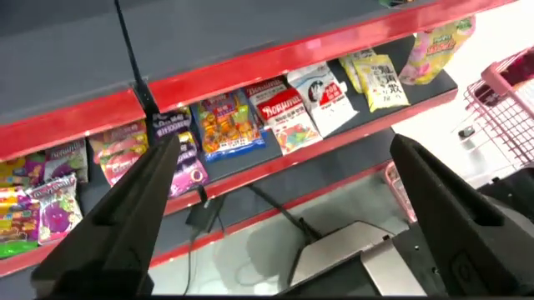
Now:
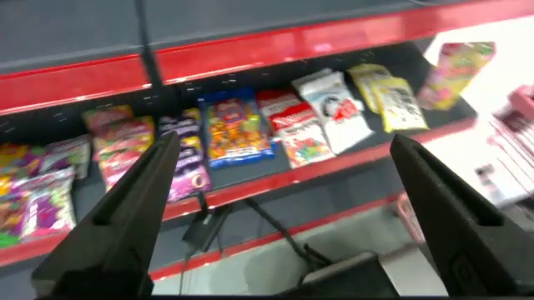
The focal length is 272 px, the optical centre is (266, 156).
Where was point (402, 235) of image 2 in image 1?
[388, 199]
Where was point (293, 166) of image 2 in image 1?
[284, 152]
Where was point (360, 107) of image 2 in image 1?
[345, 89]
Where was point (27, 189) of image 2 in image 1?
[35, 197]
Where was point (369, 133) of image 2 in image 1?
[354, 114]
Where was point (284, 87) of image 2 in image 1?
hidden
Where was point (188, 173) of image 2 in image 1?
[185, 169]
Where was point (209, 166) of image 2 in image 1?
[204, 160]
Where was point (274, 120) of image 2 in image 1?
[263, 109]
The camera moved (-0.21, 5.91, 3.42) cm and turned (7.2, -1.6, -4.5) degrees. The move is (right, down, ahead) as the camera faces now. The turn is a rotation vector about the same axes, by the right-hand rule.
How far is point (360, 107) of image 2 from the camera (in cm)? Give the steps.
In image 1: (345, 89)
Lens distortion: small
Without the rotation = (345, 89) rotated by (-7.2, 1.6, 4.5) degrees = (355, 130)
Shift in y = 130 − 107 = 23 px
Pixels from centre = 130 − 156 = -26 px
Depth = (focal length × move down − pixels from centre × move ahead) / shift = (272 × 5.91 − (-26) × 3.42) / 23 = (1607.52 − (-88.92)) / 23 = 1696.44 / 23 = 73.8 cm
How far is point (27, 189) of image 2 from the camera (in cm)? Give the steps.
In image 1: (35, 197)
Lens distortion: small
Without the rotation = (35, 197) rotated by (-7.2, 1.6, 4.5) degrees = (39, 213)
Shift in y = 213 − 189 = 24 px
Pixels from centre = 213 − 156 = 57 px
Depth = (focal length × move down − pixels from centre × move ahead) / shift = (272 × 5.91 − 57 × 3.42) / 24 = (1607.52 − 194.94) / 24 = 1412.58 / 24 = 58.9 cm
